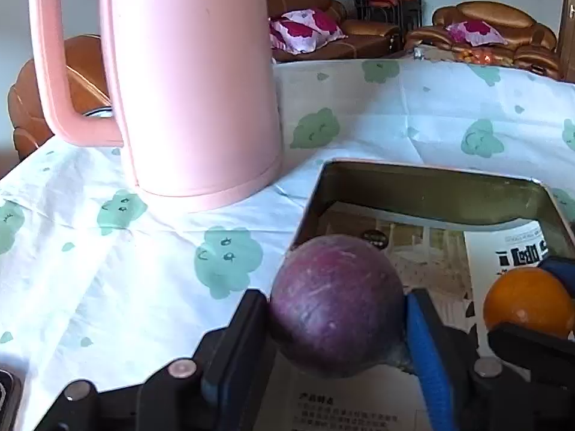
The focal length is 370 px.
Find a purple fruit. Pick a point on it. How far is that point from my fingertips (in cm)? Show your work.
Where the fingertips would meet: pixel (335, 300), depth ≈ 13.1 cm
Purple fruit: pixel (337, 321), depth ≈ 10.1 cm
Forward = object depth - fingertip depth = 10.1 - 13.1 = -3.0 cm
Right of the fingertips ≈ 0.1 cm
Down from the fingertips ≈ -0.2 cm
Total distance = sqrt(forward^2 + right^2 + down^2) = sqrt((-3.0)^2 + 0.1^2 + (-0.2)^2) = 3.0 cm
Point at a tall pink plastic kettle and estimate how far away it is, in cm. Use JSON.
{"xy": [194, 123], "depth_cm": 23.8}
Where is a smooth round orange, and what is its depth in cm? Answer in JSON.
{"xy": [527, 297], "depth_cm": 12.3}
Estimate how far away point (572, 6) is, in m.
3.032
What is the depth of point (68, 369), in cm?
14.3
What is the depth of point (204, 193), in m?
0.264
